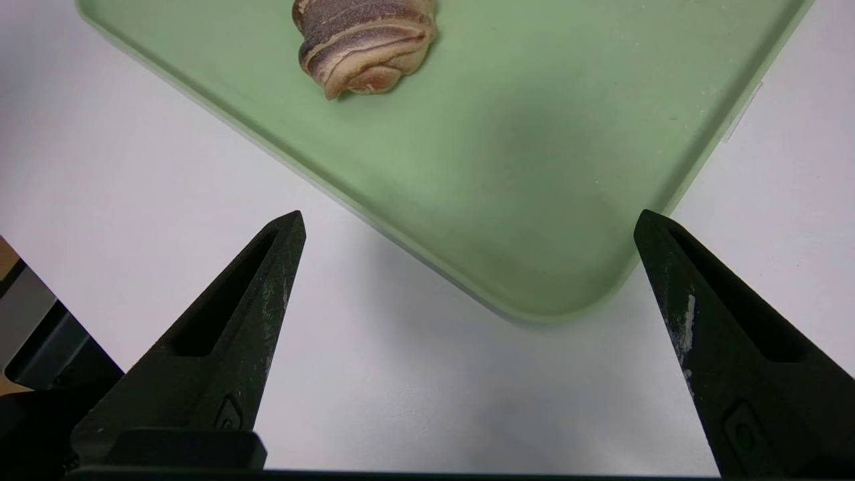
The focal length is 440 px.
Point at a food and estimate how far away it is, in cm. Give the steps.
Pixel: (369, 37)
Edges: (300, 49), (427, 49)
Span in the image = 427 − 300 = 127 px
Real span ≈ 5.9 cm
Distance = focal length × real span ÷ span in the image = 440 × 5.9 ÷ 127 = 20.4 cm
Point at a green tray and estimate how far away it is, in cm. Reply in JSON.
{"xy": [550, 129], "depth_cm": 19.8}
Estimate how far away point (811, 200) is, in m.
0.169
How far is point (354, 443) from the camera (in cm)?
19.3
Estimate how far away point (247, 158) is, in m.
0.238
